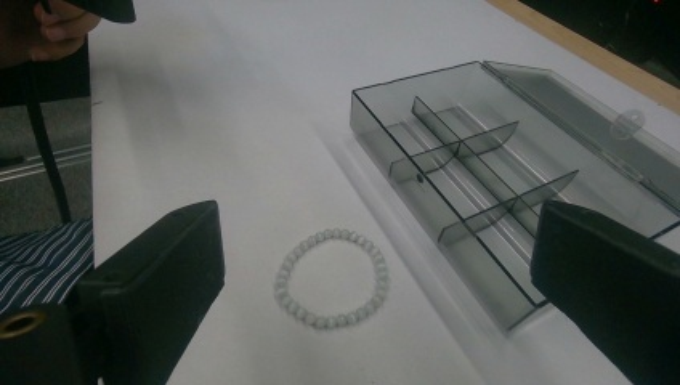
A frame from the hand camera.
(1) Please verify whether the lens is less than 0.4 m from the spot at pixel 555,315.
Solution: yes
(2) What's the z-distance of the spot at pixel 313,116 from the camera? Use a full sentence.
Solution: From the lens, the spot at pixel 313,116 is about 0.307 m away.
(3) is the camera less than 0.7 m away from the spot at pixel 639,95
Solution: yes
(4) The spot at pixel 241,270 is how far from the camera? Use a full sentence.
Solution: As far as I can tell, the spot at pixel 241,270 is 0.207 m from the camera.
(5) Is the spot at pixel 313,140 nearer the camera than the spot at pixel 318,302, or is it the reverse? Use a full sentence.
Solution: Looking at the spot at pixel 313,140 and the spot at pixel 318,302, the camera sits closer to the spot at pixel 318,302.
